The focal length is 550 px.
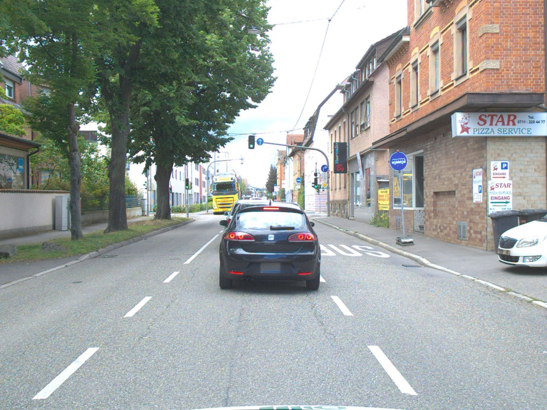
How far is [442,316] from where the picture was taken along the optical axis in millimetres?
7506

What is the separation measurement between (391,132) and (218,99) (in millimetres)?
13951

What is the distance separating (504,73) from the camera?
15.0 meters

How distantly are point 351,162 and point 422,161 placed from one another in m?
14.5

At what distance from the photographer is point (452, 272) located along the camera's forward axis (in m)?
12.1

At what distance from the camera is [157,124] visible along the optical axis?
32992 mm

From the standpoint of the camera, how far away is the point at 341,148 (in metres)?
37.6

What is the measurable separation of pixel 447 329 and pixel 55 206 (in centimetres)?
2339

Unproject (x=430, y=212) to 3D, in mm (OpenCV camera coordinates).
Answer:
(5701, 258, 20077)

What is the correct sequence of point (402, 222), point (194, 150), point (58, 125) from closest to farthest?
point (58, 125)
point (402, 222)
point (194, 150)

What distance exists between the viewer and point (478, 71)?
1563 centimetres

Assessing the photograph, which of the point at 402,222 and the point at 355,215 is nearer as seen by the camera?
the point at 402,222

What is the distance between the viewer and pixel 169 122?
31696mm

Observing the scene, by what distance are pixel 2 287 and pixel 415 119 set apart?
1638 cm

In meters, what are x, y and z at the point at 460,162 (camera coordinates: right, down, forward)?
(5.77, -1.26, 17.02)

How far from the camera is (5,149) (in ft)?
85.6

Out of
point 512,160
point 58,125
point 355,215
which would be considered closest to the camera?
point 512,160

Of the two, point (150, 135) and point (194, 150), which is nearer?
point (194, 150)

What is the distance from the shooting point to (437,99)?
19180 mm

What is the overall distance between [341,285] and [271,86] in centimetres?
2835

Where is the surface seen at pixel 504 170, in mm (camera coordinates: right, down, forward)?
(6294, -890, 15007)

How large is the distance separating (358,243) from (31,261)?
11049mm

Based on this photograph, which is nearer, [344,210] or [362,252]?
[362,252]
